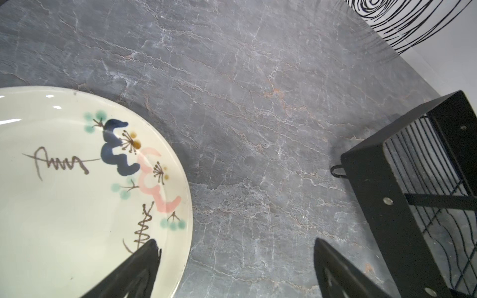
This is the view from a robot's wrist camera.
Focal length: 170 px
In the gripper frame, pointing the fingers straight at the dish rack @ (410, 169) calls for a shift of 0.306 meters right and 0.072 meters down.
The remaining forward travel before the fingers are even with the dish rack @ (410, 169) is 0.186 meters.
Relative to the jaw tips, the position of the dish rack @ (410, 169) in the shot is higher.
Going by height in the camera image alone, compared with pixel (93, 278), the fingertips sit higher.
